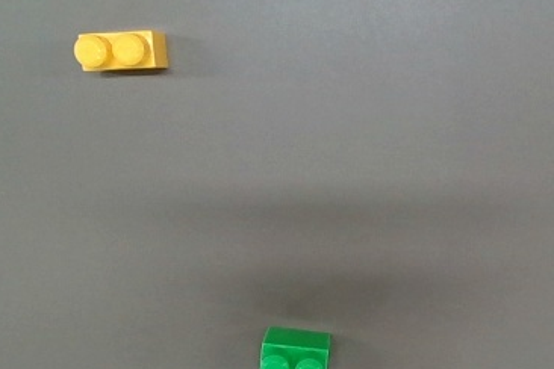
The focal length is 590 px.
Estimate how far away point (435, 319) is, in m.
0.58
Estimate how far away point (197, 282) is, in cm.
57.2
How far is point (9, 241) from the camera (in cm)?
56.0
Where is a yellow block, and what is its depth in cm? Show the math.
Pixel: (129, 49)
Edge pixels: (74, 52), (165, 49)
Apparent span = sqrt((165 - 74)**2 + (52 - 49)**2) = 91 px
Actual span ~ 7.2 cm
Depth = focal length * actual span / apparent span = 590 * 7.2 / 91 = 46.7 cm
